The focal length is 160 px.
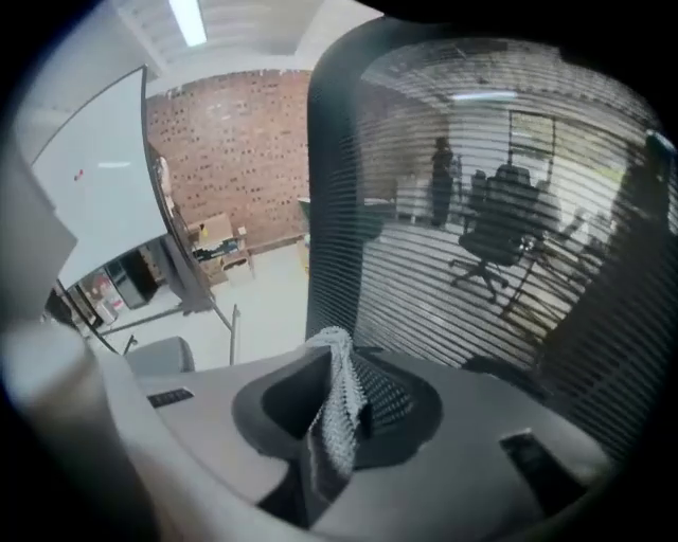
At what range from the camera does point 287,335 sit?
40.35 inches

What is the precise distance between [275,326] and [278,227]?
1.45 metres

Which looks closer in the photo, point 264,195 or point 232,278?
point 232,278

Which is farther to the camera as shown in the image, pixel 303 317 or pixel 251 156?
pixel 251 156

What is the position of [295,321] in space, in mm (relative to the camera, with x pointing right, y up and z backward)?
(-336, -388, -1119)

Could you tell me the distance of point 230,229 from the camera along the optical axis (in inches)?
60.37

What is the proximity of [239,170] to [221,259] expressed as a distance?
106.3 centimetres

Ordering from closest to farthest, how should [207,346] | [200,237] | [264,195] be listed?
[207,346], [200,237], [264,195]

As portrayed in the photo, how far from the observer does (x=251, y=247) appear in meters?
2.00

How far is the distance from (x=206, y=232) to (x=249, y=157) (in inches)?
39.40

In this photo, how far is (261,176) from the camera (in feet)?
5.48

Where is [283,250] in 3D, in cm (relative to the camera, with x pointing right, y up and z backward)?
(-78.6, 25.0, -211.3)

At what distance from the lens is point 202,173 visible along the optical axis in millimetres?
1327

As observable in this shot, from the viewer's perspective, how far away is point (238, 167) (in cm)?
150.5

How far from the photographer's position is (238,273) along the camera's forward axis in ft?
4.83

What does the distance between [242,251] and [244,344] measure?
1046mm

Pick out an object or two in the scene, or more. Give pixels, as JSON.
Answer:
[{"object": "grey-white knitted cloth", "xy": [337, 408]}]

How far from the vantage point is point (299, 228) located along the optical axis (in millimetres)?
2206
